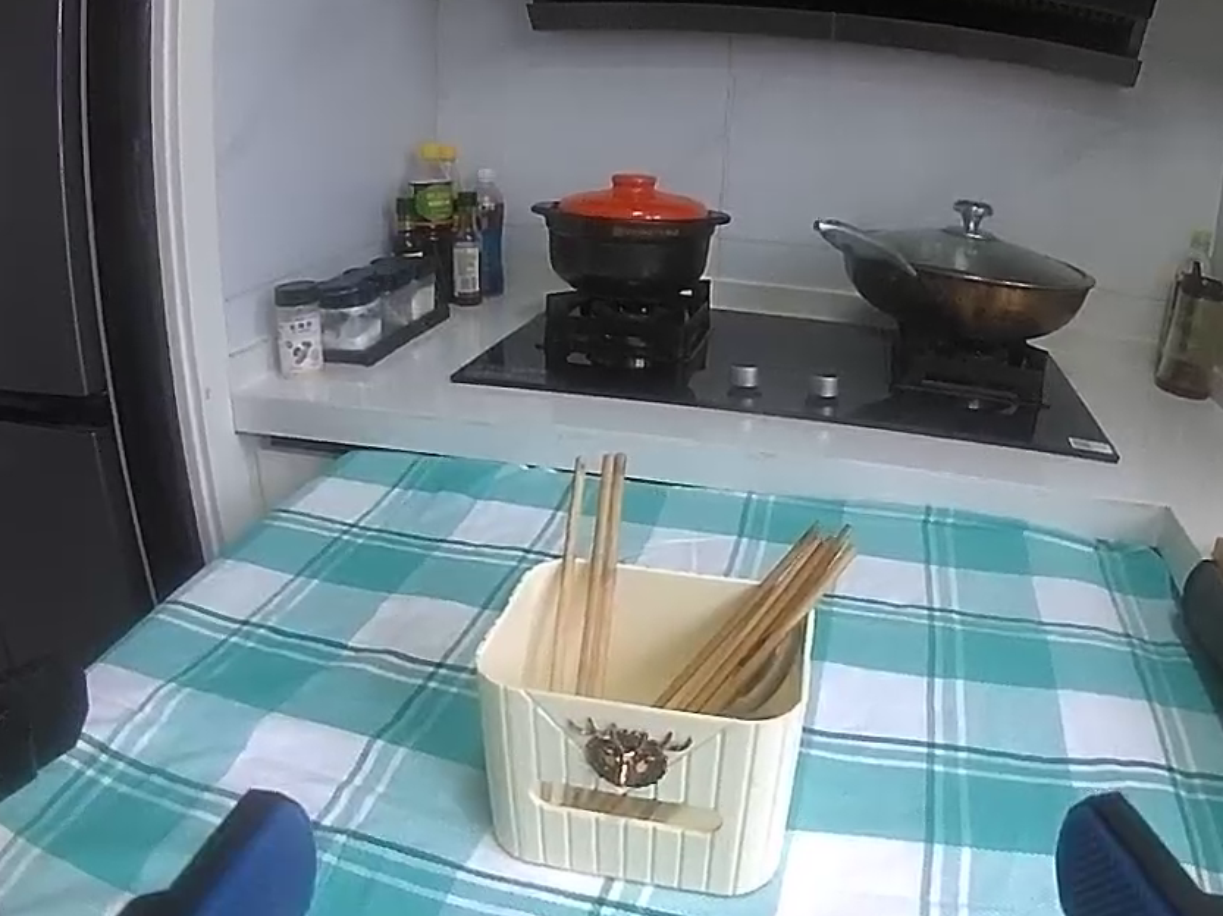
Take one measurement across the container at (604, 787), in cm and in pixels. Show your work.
Actual span ≈ 15.2 cm
Edges: (480, 698), (798, 748)
Span in the image = sqrt((798 - 480)^2 + (748 - 698)^2) = 322 px
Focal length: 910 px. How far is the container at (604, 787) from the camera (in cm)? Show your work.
Distance from the camera = focal length * actual span / span in the image = 910 * 15.2 / 322 = 43.0 cm
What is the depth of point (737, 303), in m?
1.356
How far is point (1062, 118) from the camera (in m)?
1.154
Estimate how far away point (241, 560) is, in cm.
72.8
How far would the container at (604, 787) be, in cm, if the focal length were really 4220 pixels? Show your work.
Distance from the camera = focal length * actual span / span in the image = 4220 * 15.2 / 322 = 199.2 cm
